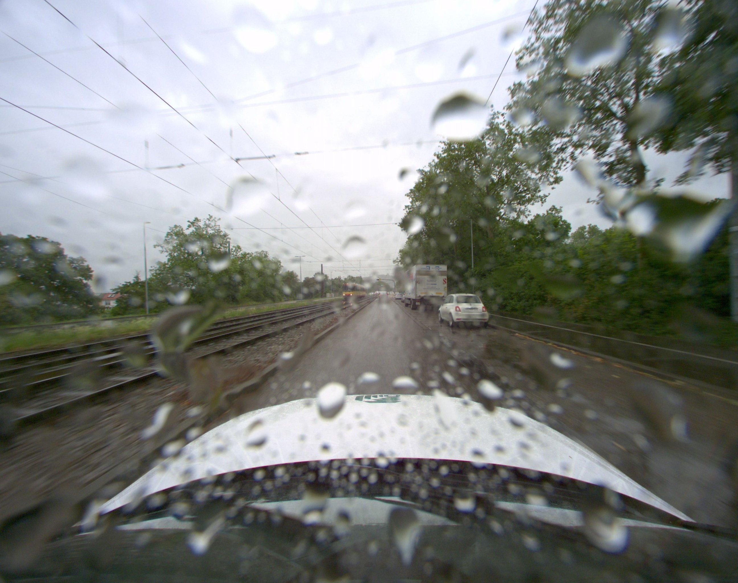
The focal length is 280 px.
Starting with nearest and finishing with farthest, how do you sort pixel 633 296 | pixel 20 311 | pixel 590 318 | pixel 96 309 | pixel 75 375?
pixel 75 375 < pixel 633 296 < pixel 590 318 < pixel 20 311 < pixel 96 309

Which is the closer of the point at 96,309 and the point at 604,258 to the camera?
the point at 604,258

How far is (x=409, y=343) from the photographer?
27.2 ft

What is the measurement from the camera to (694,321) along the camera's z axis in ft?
26.0

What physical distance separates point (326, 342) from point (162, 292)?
118 ft

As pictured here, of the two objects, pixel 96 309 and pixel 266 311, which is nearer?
pixel 266 311

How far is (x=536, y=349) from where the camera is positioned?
737 cm

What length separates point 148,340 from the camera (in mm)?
9667

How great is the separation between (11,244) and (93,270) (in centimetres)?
726

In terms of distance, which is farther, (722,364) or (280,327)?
(280,327)

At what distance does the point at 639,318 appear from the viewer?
351 inches

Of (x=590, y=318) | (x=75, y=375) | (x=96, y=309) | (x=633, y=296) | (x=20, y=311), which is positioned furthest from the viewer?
(x=96, y=309)

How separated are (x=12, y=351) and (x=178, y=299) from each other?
32.0m

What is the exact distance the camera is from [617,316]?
971cm

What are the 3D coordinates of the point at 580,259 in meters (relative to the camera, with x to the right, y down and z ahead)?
(11.93, -1.73, 15.96)

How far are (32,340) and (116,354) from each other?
4371mm

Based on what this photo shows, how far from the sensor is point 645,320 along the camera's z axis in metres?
8.48

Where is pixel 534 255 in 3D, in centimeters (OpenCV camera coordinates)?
(1282, -274, 2204)

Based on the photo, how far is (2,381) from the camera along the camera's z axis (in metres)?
4.40

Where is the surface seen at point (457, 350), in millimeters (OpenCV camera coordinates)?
(3609, 2607, 11975)

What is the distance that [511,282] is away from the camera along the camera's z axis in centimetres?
1790

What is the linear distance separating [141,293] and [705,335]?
42.3m

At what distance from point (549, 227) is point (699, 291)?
17.2 m
